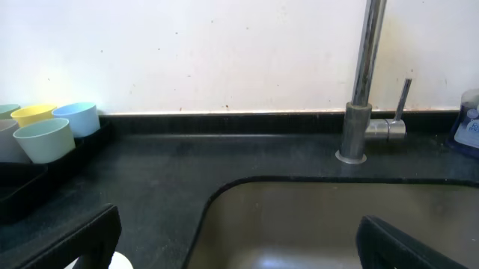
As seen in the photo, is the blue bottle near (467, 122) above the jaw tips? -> Yes.
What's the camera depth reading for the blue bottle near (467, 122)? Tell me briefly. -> 14.5 inches.
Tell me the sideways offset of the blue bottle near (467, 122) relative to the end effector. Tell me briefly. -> About 13.0 inches to the right, I think.
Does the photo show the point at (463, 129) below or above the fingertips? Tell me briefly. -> The point at (463, 129) appears above the fingertips in the photo.
